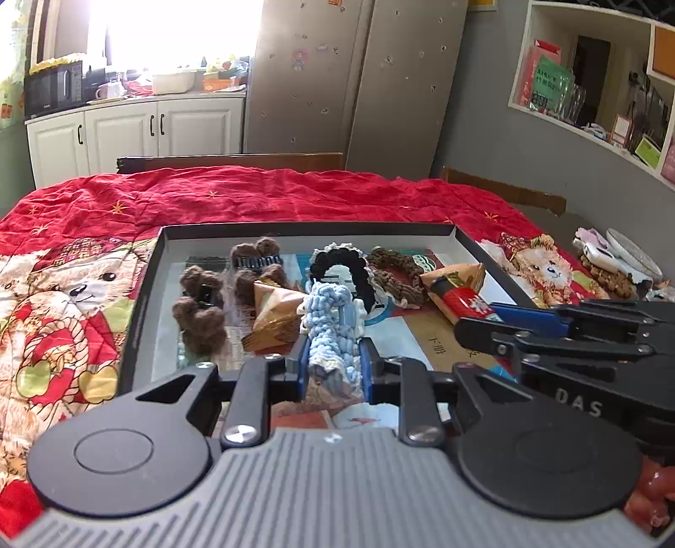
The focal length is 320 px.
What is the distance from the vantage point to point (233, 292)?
0.813 feet

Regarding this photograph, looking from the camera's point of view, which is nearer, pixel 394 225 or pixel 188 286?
pixel 188 286

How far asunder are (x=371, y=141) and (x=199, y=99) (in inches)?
35.08

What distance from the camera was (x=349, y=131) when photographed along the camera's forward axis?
1.279 meters

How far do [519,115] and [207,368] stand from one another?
1.370 metres

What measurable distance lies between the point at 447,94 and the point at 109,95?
69.57 inches

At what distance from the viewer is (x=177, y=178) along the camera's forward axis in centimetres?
42.8

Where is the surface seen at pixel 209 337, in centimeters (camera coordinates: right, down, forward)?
(-8.2, 4.6, 19.0)

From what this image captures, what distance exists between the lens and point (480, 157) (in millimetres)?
1243

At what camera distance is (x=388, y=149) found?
1.369 m

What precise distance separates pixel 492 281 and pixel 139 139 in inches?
67.18

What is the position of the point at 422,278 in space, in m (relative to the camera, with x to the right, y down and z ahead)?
(0.076, 0.009, 0.262)

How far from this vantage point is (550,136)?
2.883 ft

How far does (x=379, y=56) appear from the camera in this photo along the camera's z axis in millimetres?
1102

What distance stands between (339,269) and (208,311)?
123 millimetres

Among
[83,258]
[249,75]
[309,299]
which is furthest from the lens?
[249,75]

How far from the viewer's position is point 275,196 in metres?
0.421

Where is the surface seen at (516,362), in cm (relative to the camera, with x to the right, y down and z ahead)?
(8.0, 4.2, 11.7)

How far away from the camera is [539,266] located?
0.387 meters

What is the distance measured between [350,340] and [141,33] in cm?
224.9

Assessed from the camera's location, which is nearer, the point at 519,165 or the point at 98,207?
the point at 98,207

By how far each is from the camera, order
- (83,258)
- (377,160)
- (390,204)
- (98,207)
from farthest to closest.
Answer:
1. (377,160)
2. (390,204)
3. (98,207)
4. (83,258)

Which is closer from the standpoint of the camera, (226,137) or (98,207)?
(98,207)
